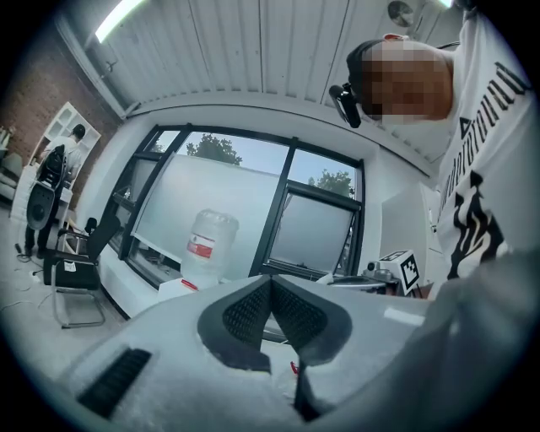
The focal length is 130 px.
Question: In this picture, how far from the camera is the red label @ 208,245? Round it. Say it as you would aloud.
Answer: Sixty-two centimetres.

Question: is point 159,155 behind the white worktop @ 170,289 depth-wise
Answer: Yes.

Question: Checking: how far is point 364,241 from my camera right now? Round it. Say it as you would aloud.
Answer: One hundred six centimetres.

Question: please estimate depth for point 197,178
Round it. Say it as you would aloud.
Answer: One hundred thirty-nine centimetres.

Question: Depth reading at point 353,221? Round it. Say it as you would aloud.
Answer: One hundred twenty-six centimetres.

